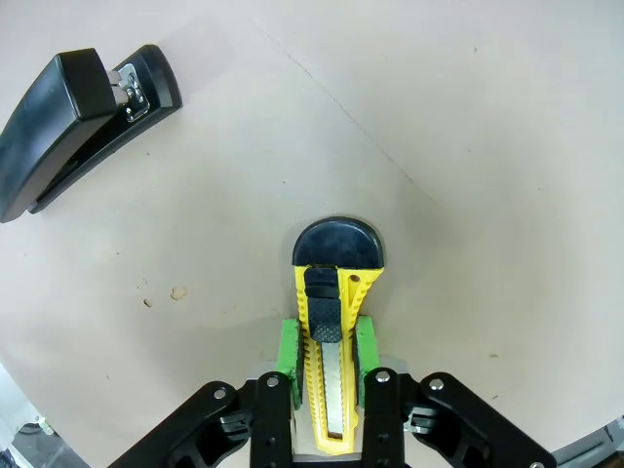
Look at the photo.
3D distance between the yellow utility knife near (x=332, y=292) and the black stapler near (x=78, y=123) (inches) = 4
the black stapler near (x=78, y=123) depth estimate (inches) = 4
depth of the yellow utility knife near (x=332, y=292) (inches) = 5
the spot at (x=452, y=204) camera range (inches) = 5
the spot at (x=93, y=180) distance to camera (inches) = 6
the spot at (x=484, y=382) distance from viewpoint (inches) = 6
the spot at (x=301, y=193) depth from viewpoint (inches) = 6
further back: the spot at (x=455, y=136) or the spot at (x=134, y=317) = spot at (x=134, y=317)
